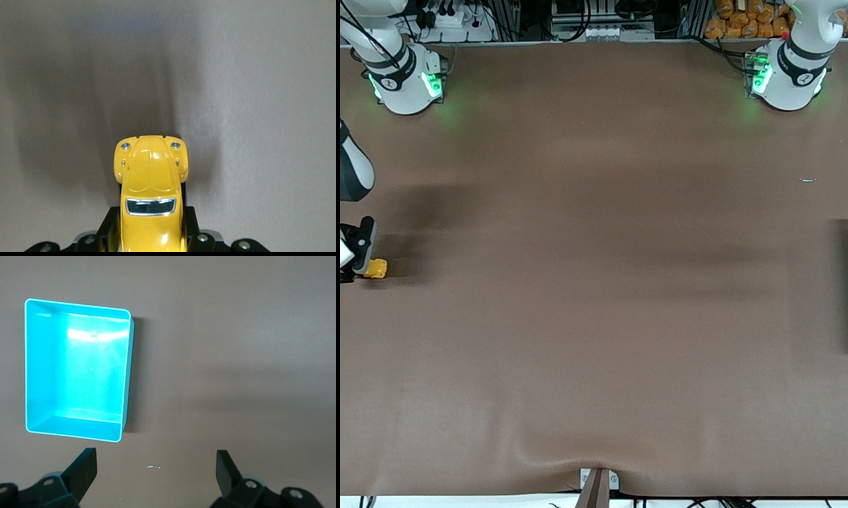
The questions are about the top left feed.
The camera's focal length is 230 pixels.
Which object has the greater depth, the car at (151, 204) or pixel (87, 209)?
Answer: Pixel (87, 209)
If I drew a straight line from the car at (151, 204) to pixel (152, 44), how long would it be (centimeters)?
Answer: Approximately 10.0 centimeters
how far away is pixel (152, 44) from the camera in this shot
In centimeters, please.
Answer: Approximately 15.3 centimeters
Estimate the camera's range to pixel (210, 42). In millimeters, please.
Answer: Approximately 153 millimeters
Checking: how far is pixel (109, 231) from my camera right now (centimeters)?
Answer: Approximately 12.5 centimeters
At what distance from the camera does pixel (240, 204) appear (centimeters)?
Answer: Approximately 17.0 centimeters
